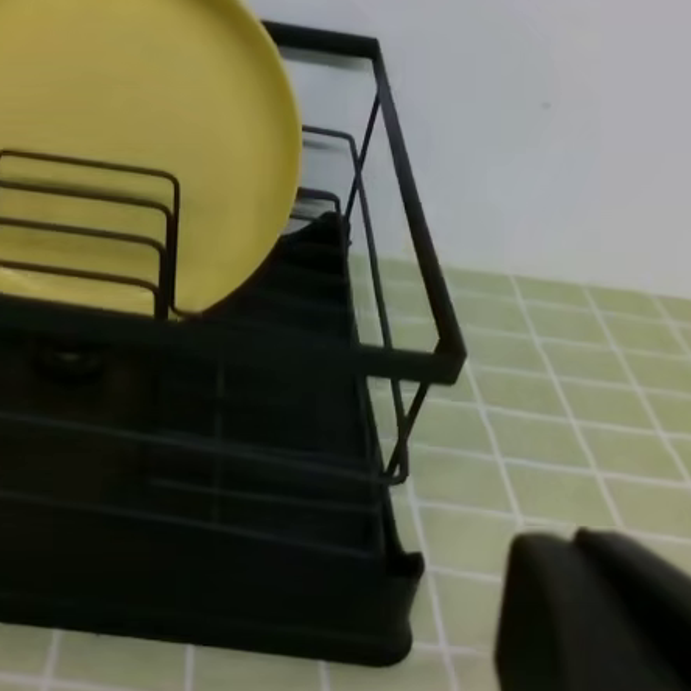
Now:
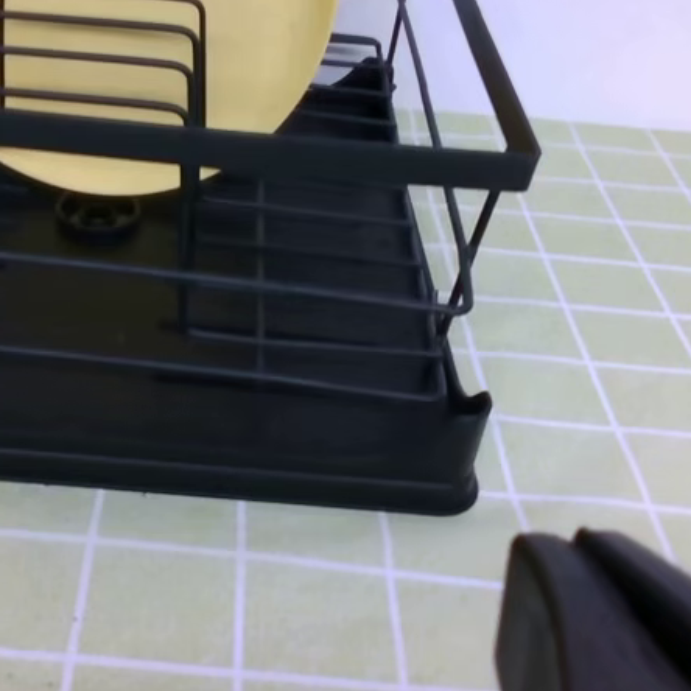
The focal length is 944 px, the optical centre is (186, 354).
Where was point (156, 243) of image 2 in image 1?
[123, 385]
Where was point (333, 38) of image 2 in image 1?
[297, 191]
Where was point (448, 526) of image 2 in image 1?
[383, 678]
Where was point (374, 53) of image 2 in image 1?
[333, 208]
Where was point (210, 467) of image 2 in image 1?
[163, 613]
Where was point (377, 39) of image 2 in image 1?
[336, 195]
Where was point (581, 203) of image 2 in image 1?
[519, 357]
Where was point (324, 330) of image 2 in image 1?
[275, 478]
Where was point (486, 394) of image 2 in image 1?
[420, 555]
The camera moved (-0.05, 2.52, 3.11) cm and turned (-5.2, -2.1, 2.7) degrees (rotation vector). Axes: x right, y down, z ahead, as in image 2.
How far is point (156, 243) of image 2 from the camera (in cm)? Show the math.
In image 1: (123, 385)
Lens distortion: small
Without the rotation = (123, 385) rotated by (5.2, 2.1, -2.7) degrees = (157, 301)
Shift in y = 301 - 243 = 58 px
Pixels from centre = 301 - 354 = -53 px
Depth = (focal length * move down - pixels from centre * move ahead) / shift = (944 * 2.52 - (-53) * 3.11) / 58 = (2378.88 - (-164.83)) / 58 = 2543.71 / 58 = 43.9 cm
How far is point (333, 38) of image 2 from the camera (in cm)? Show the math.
In image 1: (297, 191)
Lens distortion: small
Without the rotation = (297, 191) rotated by (5.2, 2.1, -2.7) degrees = (325, 94)
Shift in y = 94 - 38 = 56 px
Pixels from centre = 94 - 354 = -260 px
Depth = (focal length * move down - pixels from centre * move ahead) / shift = (944 * 2.52 - (-260) * 3.11) / 56 = (2378.88 - (-808.6)) / 56 = 3187.48 / 56 = 56.9 cm
